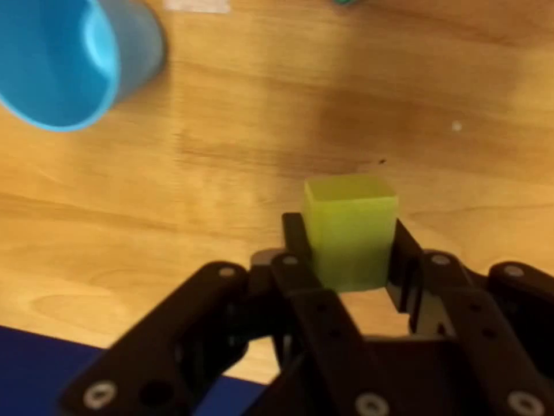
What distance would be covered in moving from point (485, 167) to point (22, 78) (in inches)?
10.65

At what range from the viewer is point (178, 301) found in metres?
0.10

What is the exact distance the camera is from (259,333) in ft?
0.40

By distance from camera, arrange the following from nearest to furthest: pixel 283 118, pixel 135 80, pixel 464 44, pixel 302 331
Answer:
1. pixel 302 331
2. pixel 135 80
3. pixel 464 44
4. pixel 283 118

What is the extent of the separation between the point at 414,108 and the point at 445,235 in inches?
3.58

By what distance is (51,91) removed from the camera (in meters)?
0.23

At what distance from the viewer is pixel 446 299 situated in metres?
0.10

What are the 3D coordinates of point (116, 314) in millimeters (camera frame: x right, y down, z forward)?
(-141, 93, 370)

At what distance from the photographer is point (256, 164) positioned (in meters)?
0.29

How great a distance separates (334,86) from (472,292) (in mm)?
188

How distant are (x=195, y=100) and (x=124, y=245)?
0.14 metres

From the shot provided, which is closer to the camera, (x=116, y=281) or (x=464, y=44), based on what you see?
(x=464, y=44)

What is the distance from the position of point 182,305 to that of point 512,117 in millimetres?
238

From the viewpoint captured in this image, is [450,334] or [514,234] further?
[514,234]

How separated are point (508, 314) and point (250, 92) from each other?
20.7 centimetres

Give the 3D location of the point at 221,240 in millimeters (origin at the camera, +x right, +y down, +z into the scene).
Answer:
(-42, 25, 323)

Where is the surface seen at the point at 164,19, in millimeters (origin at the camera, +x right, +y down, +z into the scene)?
(-70, -117, 263)

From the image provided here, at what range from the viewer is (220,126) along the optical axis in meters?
0.29

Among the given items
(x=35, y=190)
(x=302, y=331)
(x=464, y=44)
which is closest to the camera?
(x=302, y=331)

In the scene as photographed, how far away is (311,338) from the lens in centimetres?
8.6

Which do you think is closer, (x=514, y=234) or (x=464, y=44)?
(x=464, y=44)

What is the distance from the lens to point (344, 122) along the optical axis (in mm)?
273

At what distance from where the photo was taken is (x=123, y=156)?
307 millimetres
